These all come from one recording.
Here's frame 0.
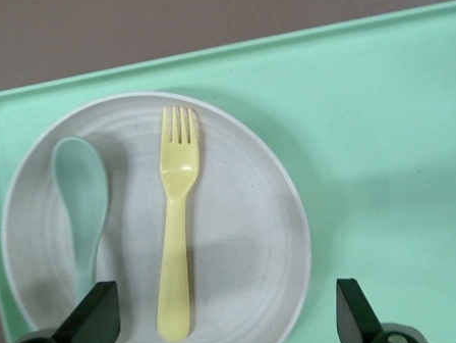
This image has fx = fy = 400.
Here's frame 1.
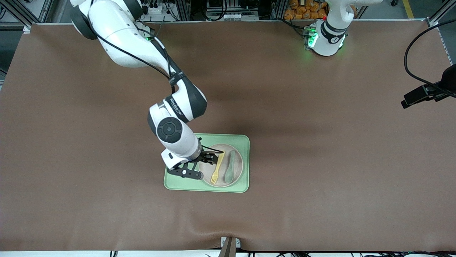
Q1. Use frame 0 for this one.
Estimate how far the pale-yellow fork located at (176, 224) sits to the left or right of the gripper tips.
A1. Looks like 4.0 centimeters left.

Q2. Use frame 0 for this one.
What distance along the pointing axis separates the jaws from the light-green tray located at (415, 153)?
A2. 9.0 centimeters more.

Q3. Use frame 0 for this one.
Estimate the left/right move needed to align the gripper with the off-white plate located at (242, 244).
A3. For the off-white plate located at (242, 244): 0.4 centimeters right.

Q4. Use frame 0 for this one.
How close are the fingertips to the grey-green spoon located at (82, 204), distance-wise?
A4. The grey-green spoon located at (82, 204) is 15.1 centimeters away.

